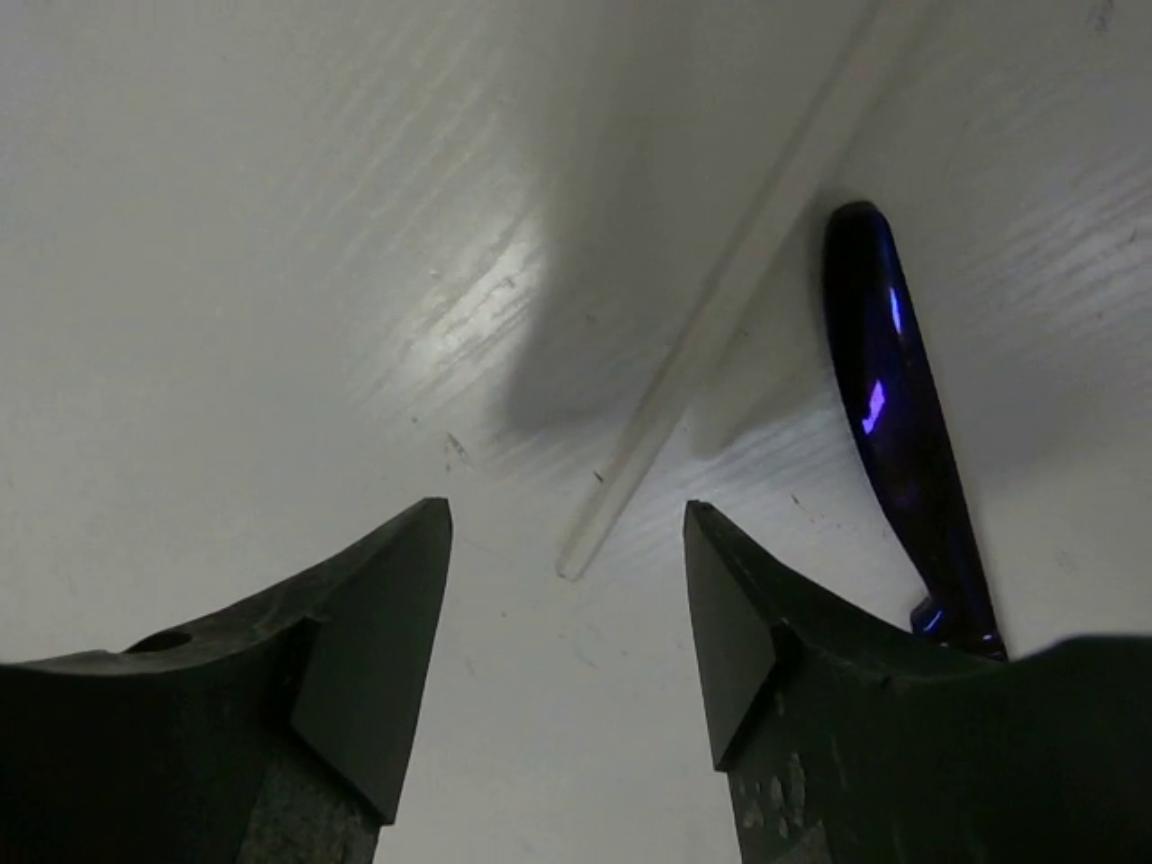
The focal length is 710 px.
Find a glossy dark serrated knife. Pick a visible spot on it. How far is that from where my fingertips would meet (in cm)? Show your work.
Where the fingertips would meet: pixel (564, 518), depth: about 14.9 cm
Glossy dark serrated knife: pixel (873, 333), depth: about 12.9 cm
Ahead = object depth - fingertip depth = 12.9 - 14.9 = -2.0 cm
Right of the fingertips: about 5.7 cm
Down from the fingertips: about -3.6 cm
Straight-line distance = sqrt(ahead^2 + right^2 + down^2) = sqrt((-2.0)^2 + 5.7^2 + (-3.6)^2) = 7.0 cm
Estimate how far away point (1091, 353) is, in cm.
12.7
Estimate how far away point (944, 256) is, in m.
0.12
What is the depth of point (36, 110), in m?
0.14
